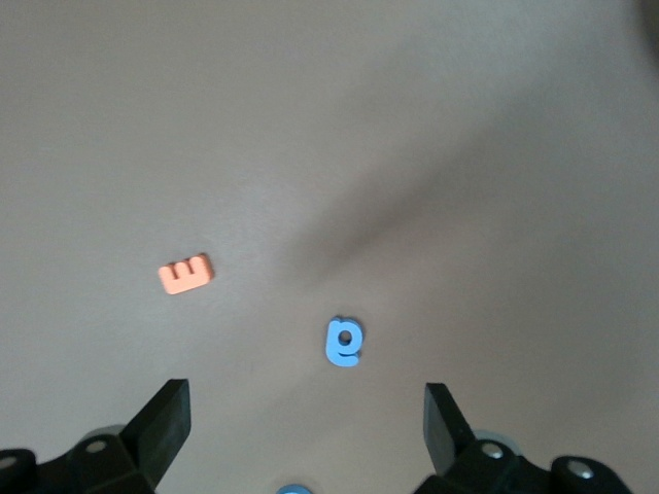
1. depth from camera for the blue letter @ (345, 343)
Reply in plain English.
Its depth is about 11.0 in.
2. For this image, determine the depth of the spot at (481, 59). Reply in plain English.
About 9.6 in.
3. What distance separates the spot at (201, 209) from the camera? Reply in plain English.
Roughly 10.6 in.
